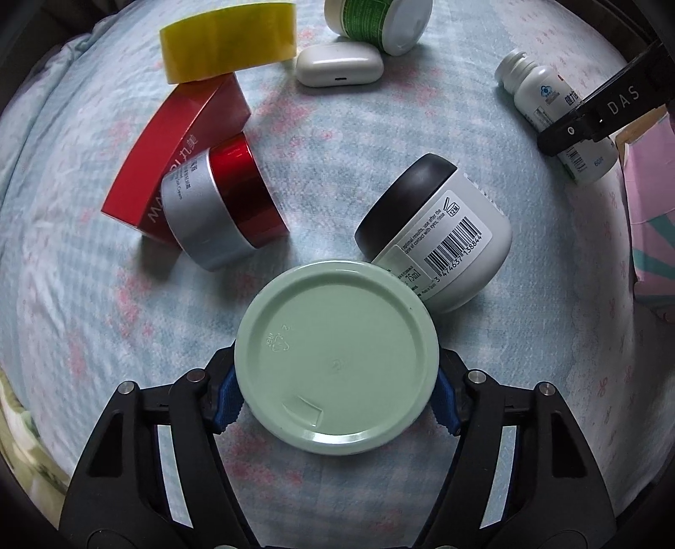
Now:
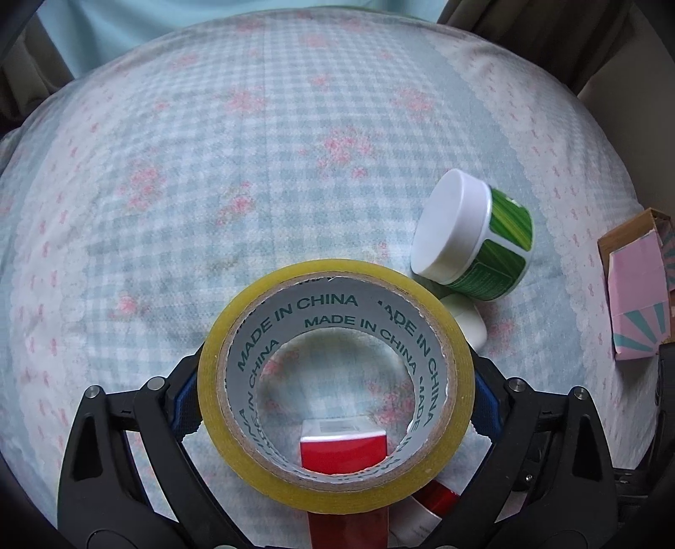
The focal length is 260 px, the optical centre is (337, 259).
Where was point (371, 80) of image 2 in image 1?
out of view
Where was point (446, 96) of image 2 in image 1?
out of view
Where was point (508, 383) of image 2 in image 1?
on the gripper
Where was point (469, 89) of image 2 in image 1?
out of view
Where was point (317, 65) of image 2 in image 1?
out of view
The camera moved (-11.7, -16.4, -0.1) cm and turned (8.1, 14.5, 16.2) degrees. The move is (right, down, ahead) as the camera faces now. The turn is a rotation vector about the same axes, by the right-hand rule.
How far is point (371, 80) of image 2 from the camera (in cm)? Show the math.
Match in image 1: out of view, so can't triangulate
Estimated depth ≈ 22.8 cm
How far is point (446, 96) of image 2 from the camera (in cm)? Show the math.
Match in image 1: out of view, so can't triangulate
Estimated depth ≈ 23.8 cm
